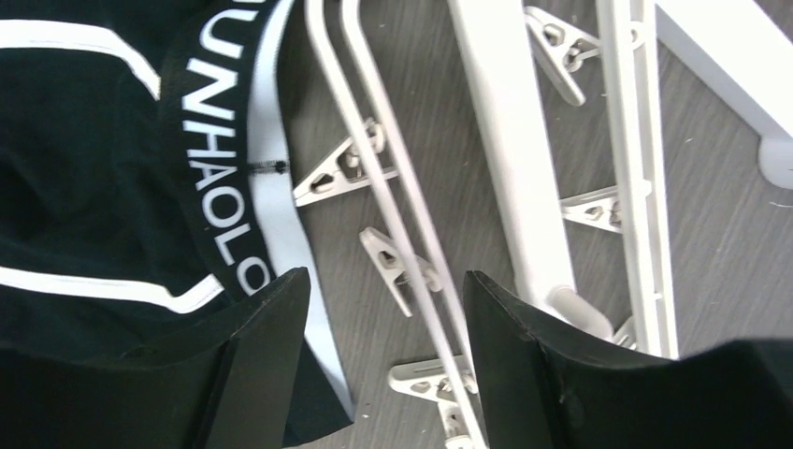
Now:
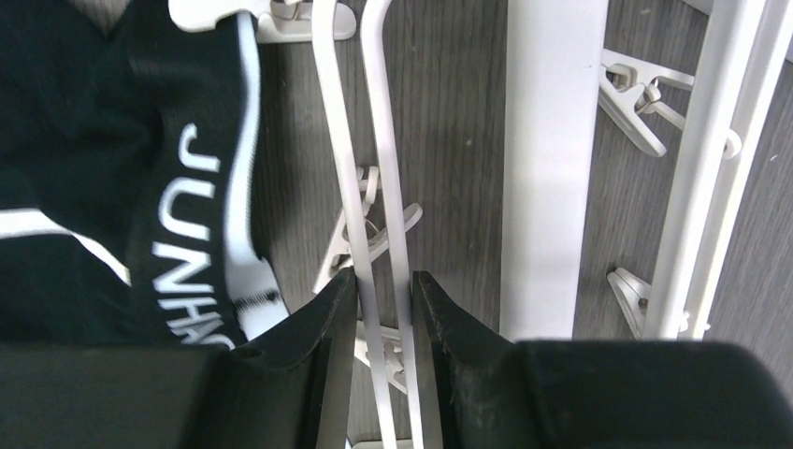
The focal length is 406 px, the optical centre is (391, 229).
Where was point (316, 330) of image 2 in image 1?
on the gripper
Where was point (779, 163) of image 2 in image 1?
[691, 146]
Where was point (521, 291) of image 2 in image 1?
[510, 185]
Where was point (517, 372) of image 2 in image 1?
on the gripper
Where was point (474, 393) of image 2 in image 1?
on the gripper
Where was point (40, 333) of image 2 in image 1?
[64, 164]
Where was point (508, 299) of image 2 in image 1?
[497, 194]
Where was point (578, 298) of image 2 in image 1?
hidden
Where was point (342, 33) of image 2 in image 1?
out of view
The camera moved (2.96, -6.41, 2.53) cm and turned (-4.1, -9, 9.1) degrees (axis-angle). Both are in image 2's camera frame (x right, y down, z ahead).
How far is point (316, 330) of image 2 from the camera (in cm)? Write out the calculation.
Match in image 1: it moves with the camera, so can't triangulate
Depth by eye ≈ 8.8 cm
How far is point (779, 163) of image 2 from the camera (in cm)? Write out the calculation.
Match in image 1: (691, 146)
Lens distortion: small
With the camera's turn undone = (691, 146) rotated by (4.1, 9, -9.1) degrees = (789, 40)
Shift in y = 40 − 163 = -123 px
Pixels from centre = 40 − 229 = -189 px
Depth = (focal length × move down − pixels from centre × move ahead) / shift = (406 × (-6.41) − (-189) × 2.53) / (-123) = (-2602.46 − (-478.17)) / (-123) = -2124.29 / (-123) = 17.3 cm
